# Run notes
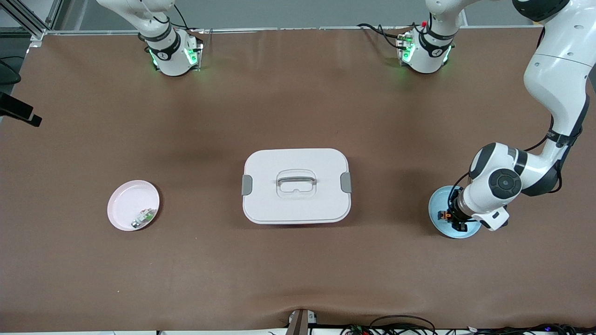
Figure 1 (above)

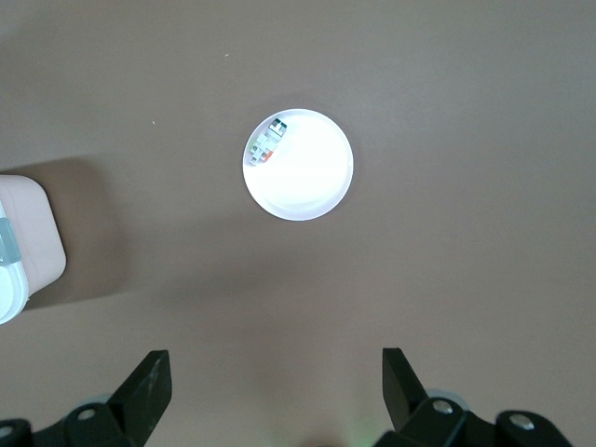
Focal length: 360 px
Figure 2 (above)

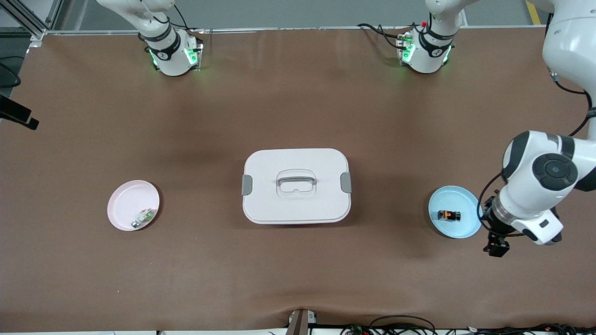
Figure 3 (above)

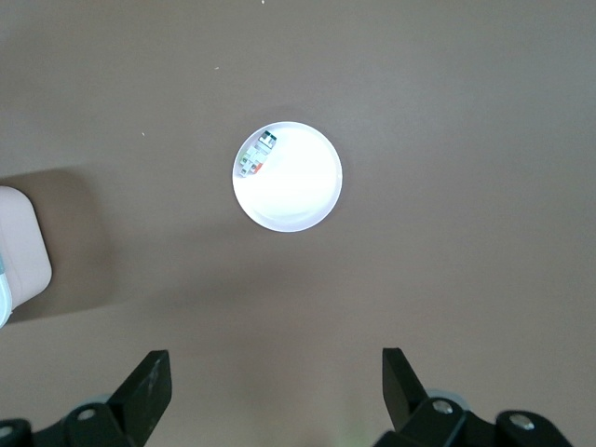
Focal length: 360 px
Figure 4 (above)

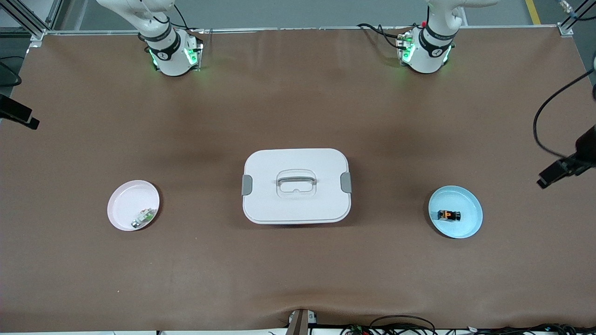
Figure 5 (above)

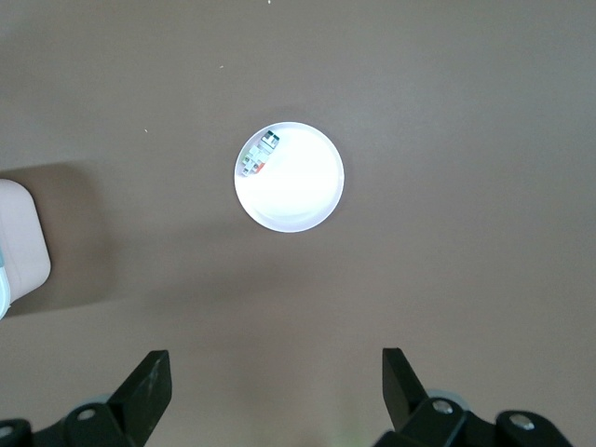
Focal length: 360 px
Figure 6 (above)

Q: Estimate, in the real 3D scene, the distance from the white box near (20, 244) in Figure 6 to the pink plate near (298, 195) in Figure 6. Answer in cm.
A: 45.0 cm
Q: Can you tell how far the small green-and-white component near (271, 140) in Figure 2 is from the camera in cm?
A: 58.1 cm
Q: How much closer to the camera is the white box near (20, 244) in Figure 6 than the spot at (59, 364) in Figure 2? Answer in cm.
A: 13.9 cm
